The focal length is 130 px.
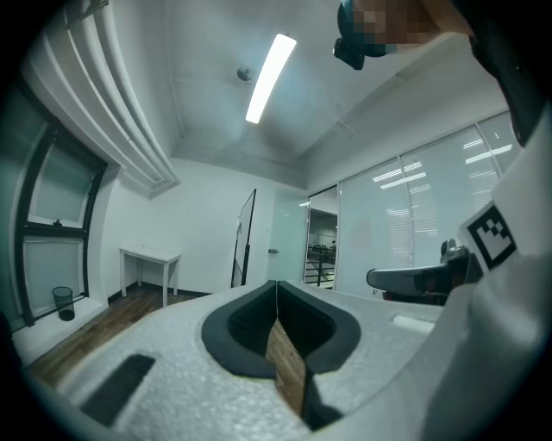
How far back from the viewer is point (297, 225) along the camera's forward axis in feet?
9.516

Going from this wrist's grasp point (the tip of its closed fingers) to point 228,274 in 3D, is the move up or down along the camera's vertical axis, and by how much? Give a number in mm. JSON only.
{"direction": "down", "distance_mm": 994}

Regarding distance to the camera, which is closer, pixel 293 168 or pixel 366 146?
pixel 366 146

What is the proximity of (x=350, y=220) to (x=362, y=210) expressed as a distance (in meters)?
0.252

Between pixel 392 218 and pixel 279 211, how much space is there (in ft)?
6.681

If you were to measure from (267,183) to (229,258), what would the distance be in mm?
1757

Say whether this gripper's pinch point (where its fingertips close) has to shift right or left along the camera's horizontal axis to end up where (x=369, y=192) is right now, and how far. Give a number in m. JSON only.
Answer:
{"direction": "right", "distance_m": 1.403}

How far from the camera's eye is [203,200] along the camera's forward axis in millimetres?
2270

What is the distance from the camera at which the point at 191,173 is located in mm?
2234

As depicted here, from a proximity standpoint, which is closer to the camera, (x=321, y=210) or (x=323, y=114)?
(x=323, y=114)

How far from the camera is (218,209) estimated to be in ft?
7.712

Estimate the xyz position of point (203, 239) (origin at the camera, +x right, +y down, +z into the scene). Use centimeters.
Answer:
(-132.4, 38.5, 218.1)

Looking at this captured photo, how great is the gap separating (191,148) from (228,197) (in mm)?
1452

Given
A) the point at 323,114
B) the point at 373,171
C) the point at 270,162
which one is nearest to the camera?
the point at 373,171

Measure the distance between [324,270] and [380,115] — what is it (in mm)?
3755

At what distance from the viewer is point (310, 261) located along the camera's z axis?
321.0 centimetres

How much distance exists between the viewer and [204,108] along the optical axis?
184.0 cm

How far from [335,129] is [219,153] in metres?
2.544

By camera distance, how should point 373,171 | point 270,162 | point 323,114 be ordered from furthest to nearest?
point 270,162 > point 323,114 > point 373,171

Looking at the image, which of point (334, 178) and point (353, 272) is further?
point (334, 178)

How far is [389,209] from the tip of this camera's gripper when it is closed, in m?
1.979

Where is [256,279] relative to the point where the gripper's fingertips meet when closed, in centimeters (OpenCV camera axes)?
(-38.8, 115.1, 231.6)

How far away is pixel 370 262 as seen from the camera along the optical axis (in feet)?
4.963

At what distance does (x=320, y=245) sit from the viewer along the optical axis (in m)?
3.395

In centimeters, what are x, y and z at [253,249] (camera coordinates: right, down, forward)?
(-44.2, 59.7, 248.1)

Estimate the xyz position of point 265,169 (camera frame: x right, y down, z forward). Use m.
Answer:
(-0.249, -1.169, 2.941)

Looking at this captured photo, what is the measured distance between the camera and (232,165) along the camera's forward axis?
2.656 m
